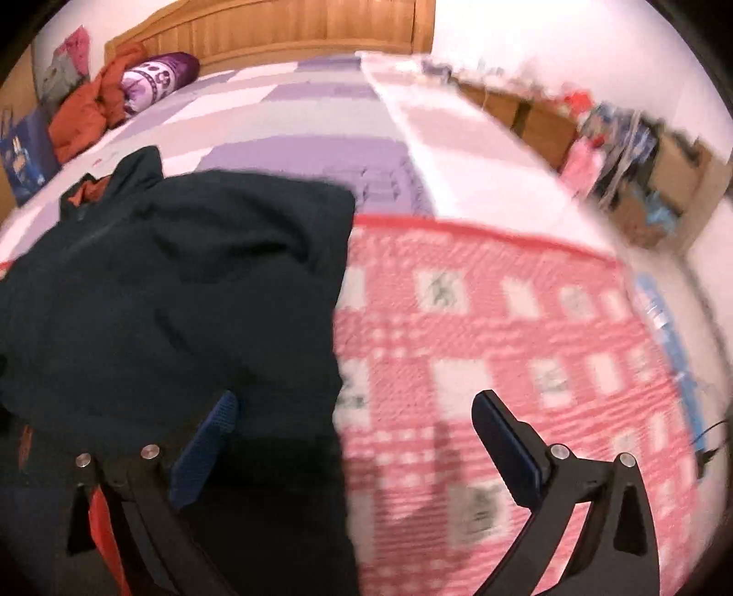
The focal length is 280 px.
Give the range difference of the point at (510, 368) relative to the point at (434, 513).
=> The gap is 5.7 centimeters.
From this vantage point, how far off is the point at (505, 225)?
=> Somewhere near 28.4 centimeters.
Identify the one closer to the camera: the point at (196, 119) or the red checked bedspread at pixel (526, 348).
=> The closer one is the red checked bedspread at pixel (526, 348).
